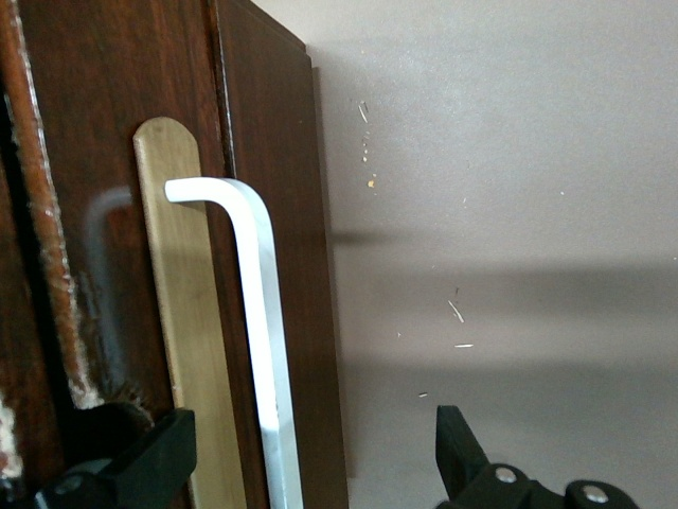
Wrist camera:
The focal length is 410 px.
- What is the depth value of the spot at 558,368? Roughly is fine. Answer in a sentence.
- The spot at 558,368 lies at roughly 257 mm from the camera.
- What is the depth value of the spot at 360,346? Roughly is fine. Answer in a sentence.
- The spot at 360,346 lies at roughly 298 mm from the camera.
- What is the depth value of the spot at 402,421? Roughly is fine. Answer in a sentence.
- The spot at 402,421 lies at roughly 299 mm from the camera.
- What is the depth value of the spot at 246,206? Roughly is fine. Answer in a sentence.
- The spot at 246,206 lies at roughly 127 mm from the camera.
